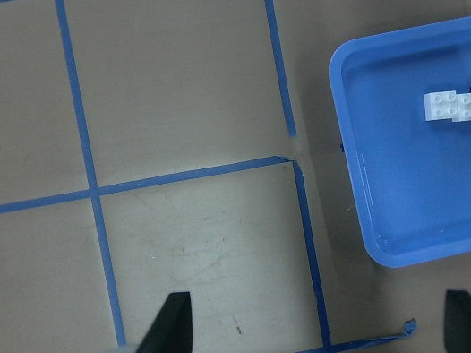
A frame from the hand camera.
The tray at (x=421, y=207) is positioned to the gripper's right.
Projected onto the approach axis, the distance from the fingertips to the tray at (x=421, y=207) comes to 0.344 m.
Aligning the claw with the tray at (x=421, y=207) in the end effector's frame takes 0.148 m to the right and 0.055 m down.
